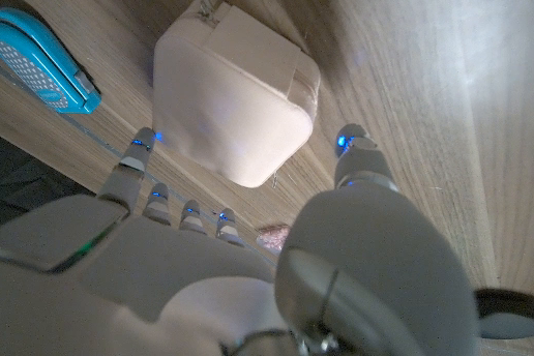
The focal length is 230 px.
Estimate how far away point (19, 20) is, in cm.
17.8
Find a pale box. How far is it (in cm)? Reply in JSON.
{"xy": [231, 91], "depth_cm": 12.3}
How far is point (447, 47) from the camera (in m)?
0.122
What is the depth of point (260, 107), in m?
0.125
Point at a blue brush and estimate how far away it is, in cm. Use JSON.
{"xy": [42, 60], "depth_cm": 19.2}
